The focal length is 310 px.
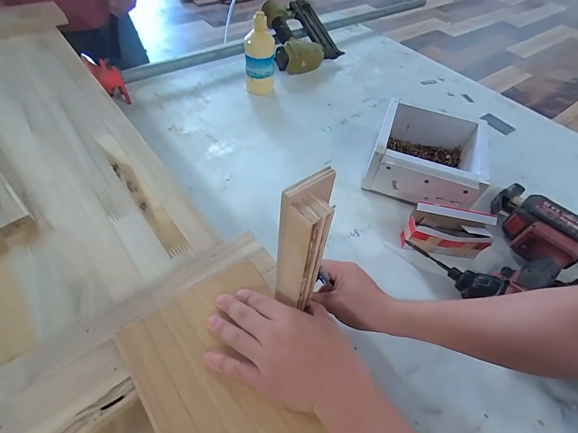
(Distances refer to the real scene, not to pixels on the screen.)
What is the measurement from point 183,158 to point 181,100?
0.677 ft

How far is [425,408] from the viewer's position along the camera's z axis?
394 mm

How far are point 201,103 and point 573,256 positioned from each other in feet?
2.55

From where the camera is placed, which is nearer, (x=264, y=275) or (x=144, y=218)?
(x=264, y=275)

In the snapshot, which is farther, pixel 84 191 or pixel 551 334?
pixel 84 191

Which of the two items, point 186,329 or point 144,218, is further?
point 144,218

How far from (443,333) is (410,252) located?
0.660 feet

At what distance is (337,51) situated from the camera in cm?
90.1

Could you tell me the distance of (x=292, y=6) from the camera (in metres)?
0.91

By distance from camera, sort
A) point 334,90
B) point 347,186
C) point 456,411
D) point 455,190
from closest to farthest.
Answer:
point 456,411
point 455,190
point 347,186
point 334,90

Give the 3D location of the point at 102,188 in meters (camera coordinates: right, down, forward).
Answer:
(-0.277, -0.041, 0.466)

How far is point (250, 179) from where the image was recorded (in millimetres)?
614

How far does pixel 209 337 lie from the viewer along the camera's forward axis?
0.33 meters

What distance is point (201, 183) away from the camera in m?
0.60

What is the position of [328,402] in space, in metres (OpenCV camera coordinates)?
(0.033, 0.153, 0.258)

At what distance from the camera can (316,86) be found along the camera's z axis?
0.83 meters

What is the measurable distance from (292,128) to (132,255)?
1.480ft

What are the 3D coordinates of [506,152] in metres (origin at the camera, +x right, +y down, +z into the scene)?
(0.500, -0.146, 0.722)

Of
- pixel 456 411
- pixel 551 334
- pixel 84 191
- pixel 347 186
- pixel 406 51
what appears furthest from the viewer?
pixel 406 51

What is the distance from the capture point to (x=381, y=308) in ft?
1.21

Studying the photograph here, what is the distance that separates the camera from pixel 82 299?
36.2 cm

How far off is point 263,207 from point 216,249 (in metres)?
0.18

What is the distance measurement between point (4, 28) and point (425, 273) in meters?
1.07
